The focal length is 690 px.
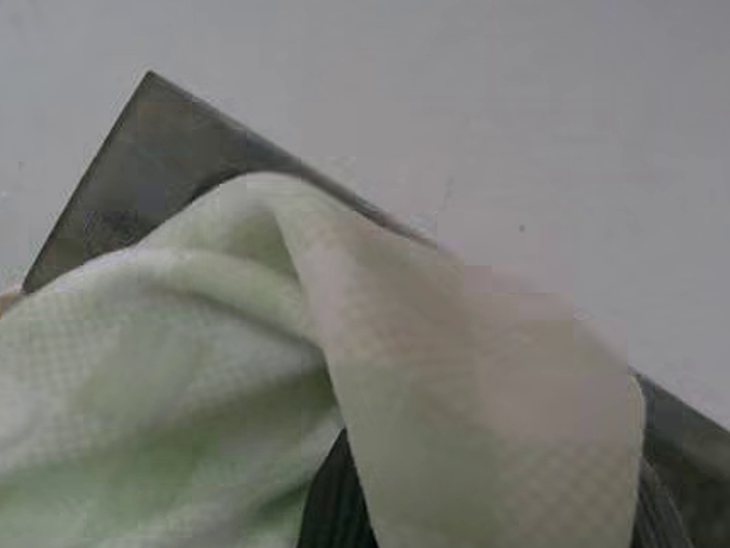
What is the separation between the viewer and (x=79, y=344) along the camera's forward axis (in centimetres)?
8.3

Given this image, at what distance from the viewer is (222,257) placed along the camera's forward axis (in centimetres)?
8.1

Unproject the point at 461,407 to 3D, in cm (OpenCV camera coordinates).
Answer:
(0.9, 1.2, 6.2)

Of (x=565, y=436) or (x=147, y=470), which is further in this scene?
(x=147, y=470)

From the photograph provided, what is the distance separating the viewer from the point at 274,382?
0.270ft

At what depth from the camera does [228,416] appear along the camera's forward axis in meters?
0.083

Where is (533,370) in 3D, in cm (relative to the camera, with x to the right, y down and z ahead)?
(1.7, 1.0, 6.9)

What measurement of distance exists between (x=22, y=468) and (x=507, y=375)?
0.057 metres

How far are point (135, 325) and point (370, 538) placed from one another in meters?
0.040

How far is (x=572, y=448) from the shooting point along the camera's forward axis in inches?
2.41

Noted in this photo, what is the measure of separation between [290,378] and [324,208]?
0.021 m

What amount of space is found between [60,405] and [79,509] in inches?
0.49

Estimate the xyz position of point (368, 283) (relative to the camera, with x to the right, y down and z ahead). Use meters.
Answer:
(0.000, 0.001, 0.069)

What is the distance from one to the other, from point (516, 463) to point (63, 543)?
0.055 m

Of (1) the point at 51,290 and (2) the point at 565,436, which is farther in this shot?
(1) the point at 51,290

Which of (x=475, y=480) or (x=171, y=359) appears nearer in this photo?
(x=475, y=480)

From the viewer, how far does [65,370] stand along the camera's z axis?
0.082 metres

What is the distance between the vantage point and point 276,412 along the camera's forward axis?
8.4 cm

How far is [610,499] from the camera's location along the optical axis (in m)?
0.060

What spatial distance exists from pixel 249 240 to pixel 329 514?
0.033 metres

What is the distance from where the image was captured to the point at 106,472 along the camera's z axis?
3.25 inches
